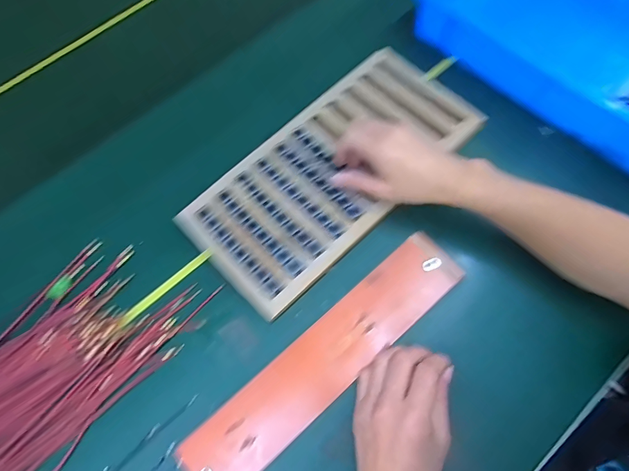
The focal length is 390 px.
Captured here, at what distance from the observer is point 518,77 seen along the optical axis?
19.04 inches

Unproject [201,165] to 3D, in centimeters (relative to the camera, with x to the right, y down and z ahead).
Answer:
(-21.6, -13.4, 74.6)

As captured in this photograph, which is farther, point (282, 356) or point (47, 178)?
point (47, 178)

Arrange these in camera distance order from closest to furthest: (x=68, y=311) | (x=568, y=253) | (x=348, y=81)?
(x=568, y=253) → (x=68, y=311) → (x=348, y=81)

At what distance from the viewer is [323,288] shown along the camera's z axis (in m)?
0.459

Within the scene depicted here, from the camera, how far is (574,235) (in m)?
0.380

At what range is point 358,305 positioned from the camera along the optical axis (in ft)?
1.432

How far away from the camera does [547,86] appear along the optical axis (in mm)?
458

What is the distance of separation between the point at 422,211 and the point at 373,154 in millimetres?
91

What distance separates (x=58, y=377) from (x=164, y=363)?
0.362ft

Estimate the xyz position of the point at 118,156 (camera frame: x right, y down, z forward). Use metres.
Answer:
(-0.347, -0.139, 0.694)

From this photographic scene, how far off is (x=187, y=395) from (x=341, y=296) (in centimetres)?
19.9

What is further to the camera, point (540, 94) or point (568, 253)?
point (540, 94)

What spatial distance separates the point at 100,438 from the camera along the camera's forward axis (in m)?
0.403

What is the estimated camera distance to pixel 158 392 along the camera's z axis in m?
0.418

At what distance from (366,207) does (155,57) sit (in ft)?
1.573

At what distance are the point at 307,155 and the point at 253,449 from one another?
33.2cm

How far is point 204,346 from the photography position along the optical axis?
1.433ft

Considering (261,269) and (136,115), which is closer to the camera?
(261,269)

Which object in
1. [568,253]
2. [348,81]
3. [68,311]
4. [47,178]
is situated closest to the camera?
[568,253]

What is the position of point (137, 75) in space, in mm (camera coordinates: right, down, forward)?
(-304, -275, 671)

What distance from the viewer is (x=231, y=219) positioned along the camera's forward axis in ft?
1.505
